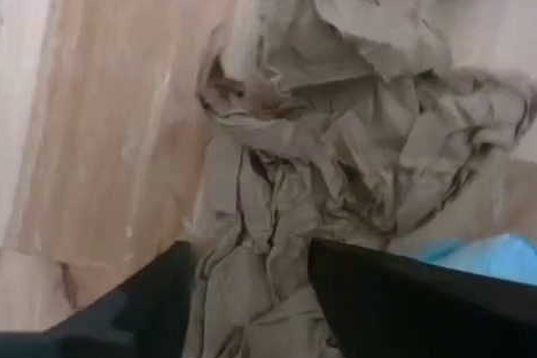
how much do we shift the wrist sideways to center the fingers on the brown crumpled paper wad at (331,130)
Reply in plain English.

1.8 cm to the right.

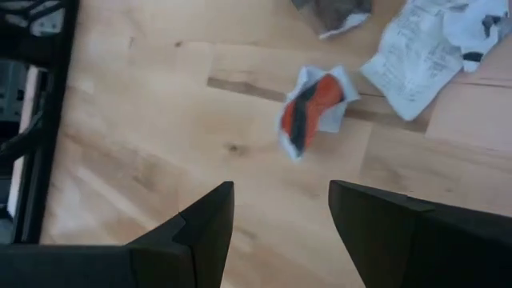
how much do we shift the wrist sideways to center the fingers on the white paper at (416,55)
Reply in plain English.

8.9 cm to the right.

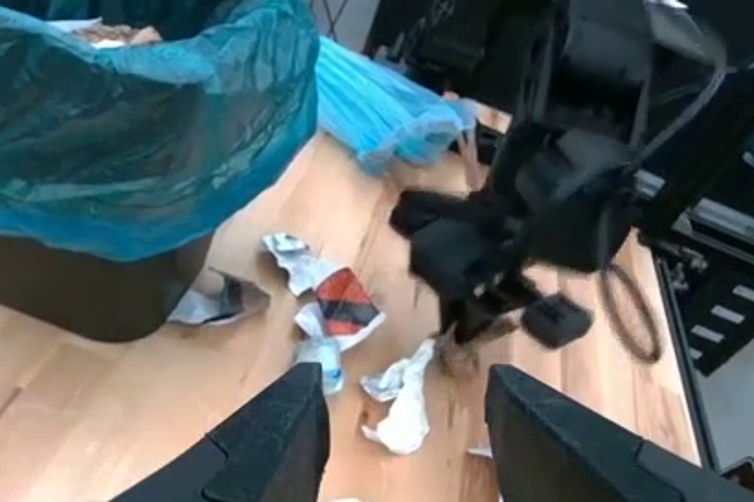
how much do we shift the wrist sideways to center the fingers on the red-and-white scrap at (342,302)
Reply in plain English.

2.2 cm to the left.

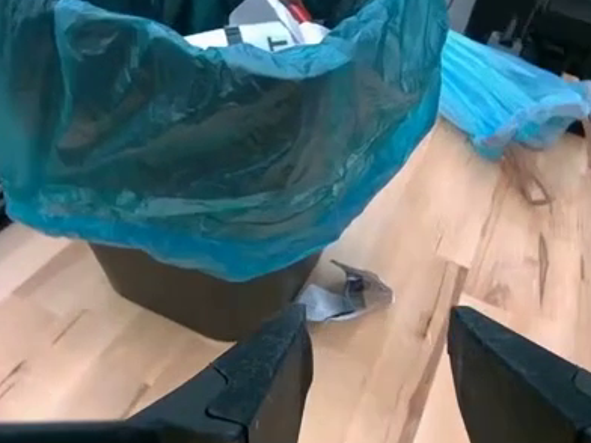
how much do we shift the wrist sideways to center the fingers on the teal bag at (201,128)
Reply in plain English.

6.4 cm to the left.

